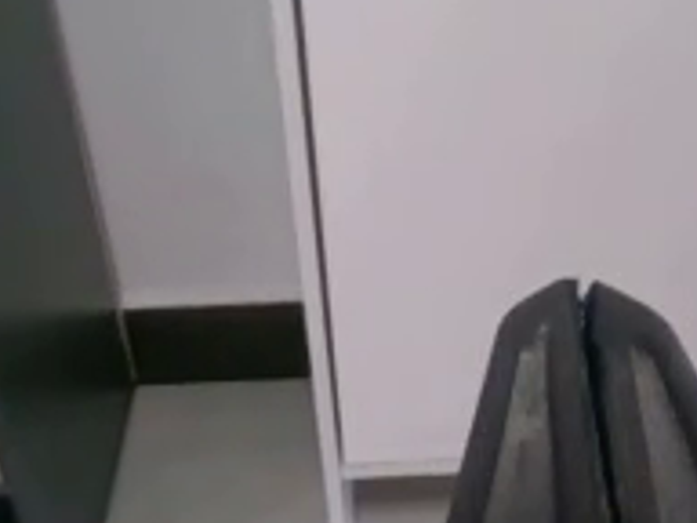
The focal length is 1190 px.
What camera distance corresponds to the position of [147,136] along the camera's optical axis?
84.1 cm

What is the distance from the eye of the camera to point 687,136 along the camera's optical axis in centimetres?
55.4

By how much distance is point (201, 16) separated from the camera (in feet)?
2.61

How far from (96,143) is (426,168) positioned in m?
0.35

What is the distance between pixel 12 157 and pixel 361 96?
0.24m

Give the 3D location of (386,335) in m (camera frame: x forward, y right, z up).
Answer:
(0.618, 0.021, -0.039)

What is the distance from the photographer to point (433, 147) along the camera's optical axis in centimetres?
56.0

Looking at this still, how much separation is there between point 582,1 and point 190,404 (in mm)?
514

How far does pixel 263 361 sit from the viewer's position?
0.94 metres

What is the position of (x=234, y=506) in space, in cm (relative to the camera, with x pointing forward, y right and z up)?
(83.3, -7.8, -17.2)

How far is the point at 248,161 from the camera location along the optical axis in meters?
0.85

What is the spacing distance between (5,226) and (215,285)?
0.24 meters

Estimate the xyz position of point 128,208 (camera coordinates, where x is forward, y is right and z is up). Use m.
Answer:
(0.870, -0.151, 0.035)

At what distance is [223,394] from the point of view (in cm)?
93.8

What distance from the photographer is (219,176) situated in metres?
0.86

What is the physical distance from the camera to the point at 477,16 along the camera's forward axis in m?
0.53

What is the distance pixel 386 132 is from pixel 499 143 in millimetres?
52
